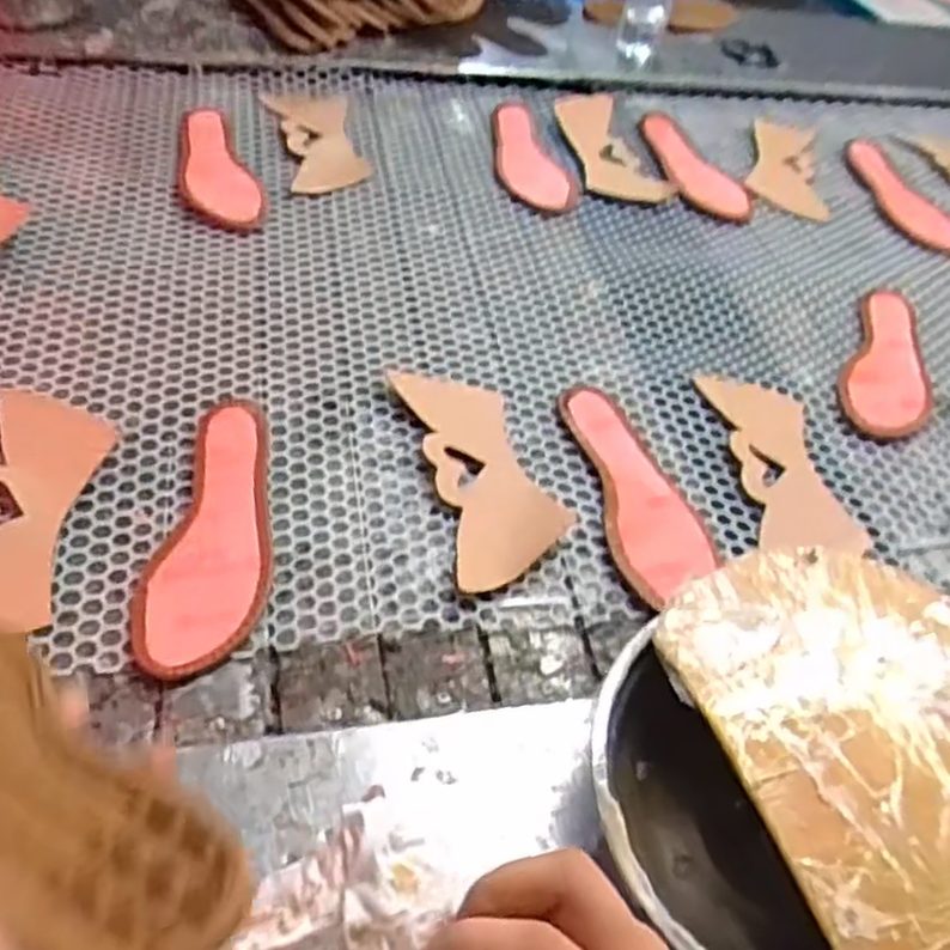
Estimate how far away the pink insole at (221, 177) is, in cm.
85.4
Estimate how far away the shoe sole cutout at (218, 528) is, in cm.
57.4
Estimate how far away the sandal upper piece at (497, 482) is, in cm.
64.0
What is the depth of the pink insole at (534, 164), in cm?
95.3
